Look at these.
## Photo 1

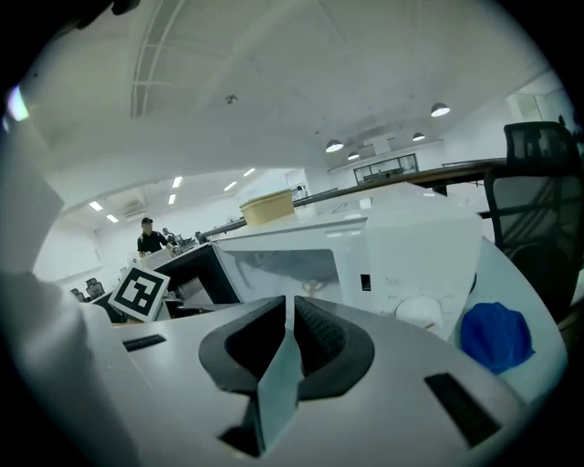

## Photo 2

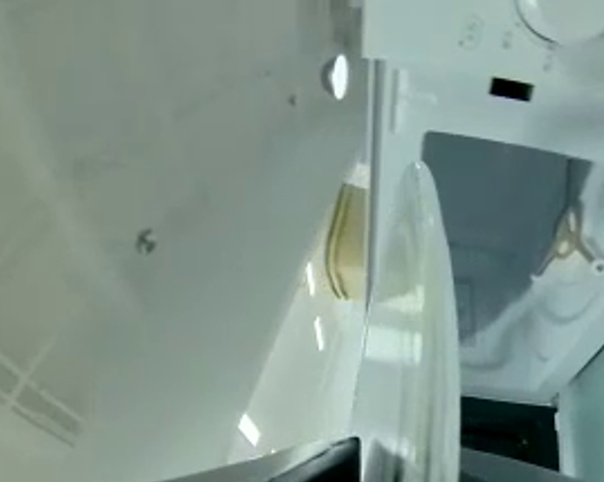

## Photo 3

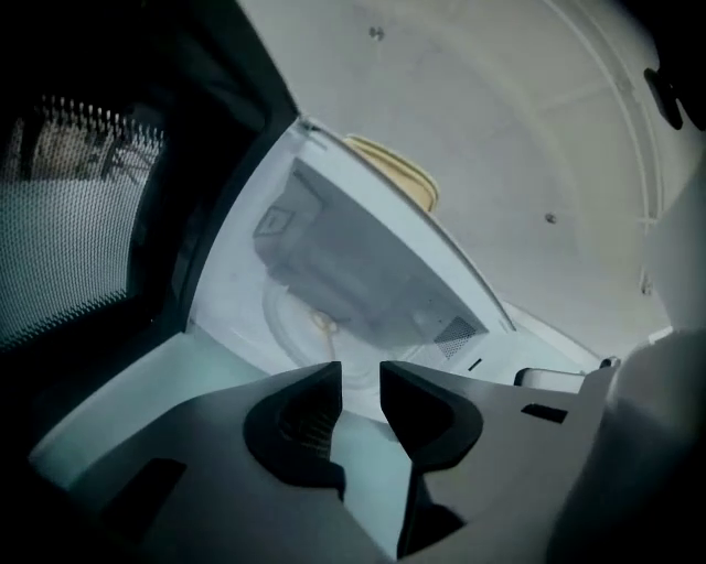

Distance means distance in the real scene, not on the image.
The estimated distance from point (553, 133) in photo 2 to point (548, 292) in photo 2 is 25.7 centimetres.
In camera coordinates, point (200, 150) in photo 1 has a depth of 207.7 centimetres.
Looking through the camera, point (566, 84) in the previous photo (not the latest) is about 11.6 centimetres away.
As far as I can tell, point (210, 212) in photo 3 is 8.5 centimetres from the camera.
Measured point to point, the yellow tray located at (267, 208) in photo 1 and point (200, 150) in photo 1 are 283.4 centimetres apart.
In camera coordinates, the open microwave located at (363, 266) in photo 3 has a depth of 40.7 centimetres.
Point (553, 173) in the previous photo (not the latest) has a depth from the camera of 35.0 centimetres.
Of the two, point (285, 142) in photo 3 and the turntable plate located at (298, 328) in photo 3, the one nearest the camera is point (285, 142) in photo 3.
